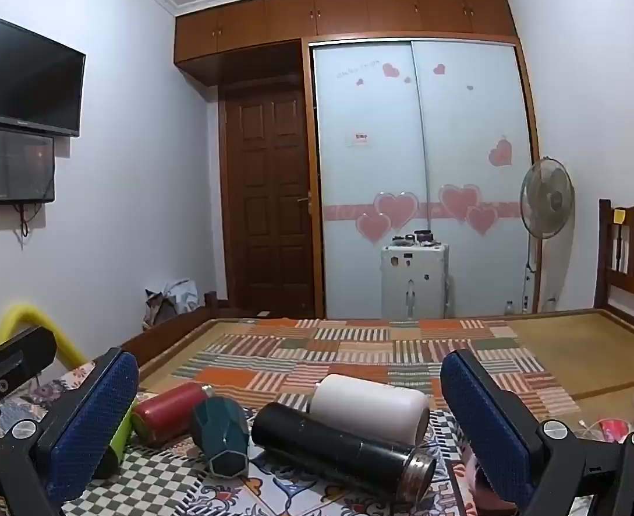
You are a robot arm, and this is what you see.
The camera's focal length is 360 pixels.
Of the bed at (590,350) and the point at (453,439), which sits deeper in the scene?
The bed at (590,350).
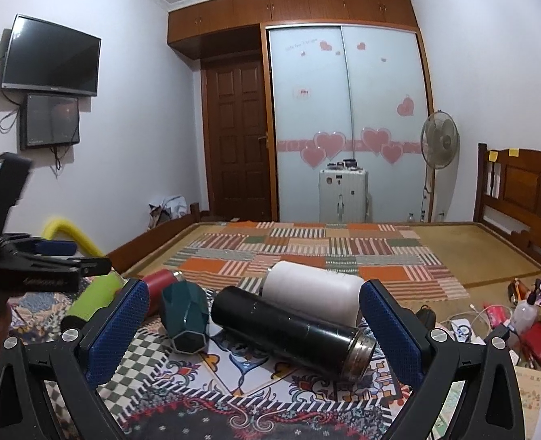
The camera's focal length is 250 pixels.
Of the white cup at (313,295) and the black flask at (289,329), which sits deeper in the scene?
The white cup.
